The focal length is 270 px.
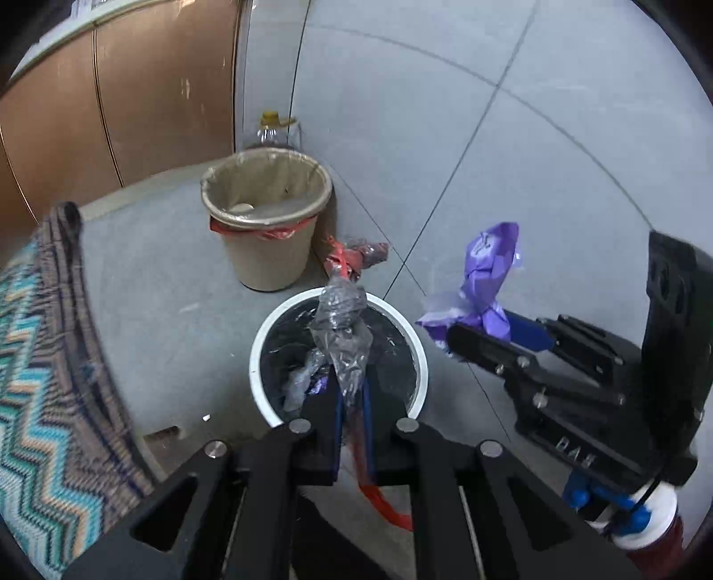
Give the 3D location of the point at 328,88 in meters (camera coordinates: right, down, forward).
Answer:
(-0.050, -0.439, 0.442)

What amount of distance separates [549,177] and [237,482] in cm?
29.2

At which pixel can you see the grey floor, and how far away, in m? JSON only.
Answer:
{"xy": [169, 276], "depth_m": 0.638}

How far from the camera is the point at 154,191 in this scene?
767mm

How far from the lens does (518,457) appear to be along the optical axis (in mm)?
285

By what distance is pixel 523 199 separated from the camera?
0.213 metres

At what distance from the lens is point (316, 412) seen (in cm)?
8.9

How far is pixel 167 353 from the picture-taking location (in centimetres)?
53.7

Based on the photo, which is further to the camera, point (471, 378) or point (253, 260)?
point (253, 260)

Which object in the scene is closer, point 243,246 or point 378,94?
point 378,94

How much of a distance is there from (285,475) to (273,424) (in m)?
0.270

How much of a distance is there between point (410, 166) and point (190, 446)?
65.9 centimetres

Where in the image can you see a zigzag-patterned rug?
[39, 401]

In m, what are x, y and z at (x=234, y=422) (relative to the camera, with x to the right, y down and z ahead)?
(-0.251, 0.261, 0.503)

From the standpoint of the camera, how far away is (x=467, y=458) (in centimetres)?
6.7

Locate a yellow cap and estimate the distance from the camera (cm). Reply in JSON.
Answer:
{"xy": [269, 118], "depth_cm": 55.5}

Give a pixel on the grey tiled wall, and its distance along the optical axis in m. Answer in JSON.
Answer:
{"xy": [445, 111], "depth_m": 0.250}

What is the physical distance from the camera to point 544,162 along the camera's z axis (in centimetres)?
17.8

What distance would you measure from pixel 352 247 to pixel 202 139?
3.040 ft

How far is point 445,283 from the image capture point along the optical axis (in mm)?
355

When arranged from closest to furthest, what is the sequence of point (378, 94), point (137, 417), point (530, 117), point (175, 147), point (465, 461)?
point (465, 461) < point (530, 117) < point (378, 94) < point (137, 417) < point (175, 147)
